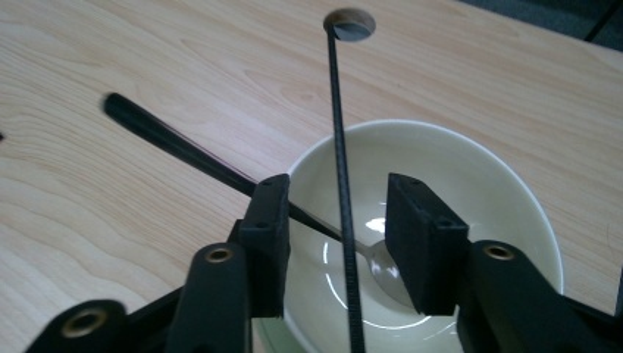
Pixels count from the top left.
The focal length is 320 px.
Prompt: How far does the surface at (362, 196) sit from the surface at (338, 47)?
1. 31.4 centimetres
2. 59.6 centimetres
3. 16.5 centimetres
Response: 3

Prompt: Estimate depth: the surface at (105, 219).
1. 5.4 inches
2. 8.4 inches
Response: 2

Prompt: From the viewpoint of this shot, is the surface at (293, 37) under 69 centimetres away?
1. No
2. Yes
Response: 2

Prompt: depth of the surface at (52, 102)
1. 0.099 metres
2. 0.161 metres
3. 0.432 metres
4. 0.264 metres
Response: 4

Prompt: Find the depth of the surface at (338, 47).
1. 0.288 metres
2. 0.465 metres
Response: 1

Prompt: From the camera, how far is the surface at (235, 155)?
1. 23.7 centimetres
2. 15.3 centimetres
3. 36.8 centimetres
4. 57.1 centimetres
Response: 1

